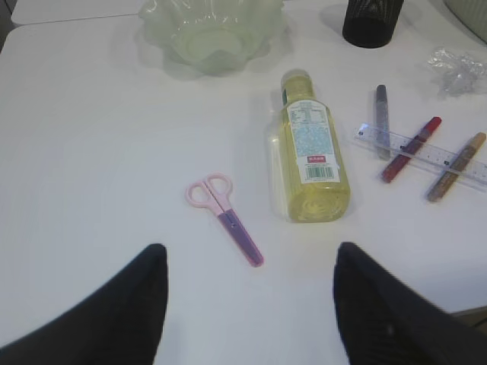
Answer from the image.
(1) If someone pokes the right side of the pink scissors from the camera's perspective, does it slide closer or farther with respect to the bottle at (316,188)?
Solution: farther
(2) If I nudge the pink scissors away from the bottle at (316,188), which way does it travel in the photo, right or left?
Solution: left
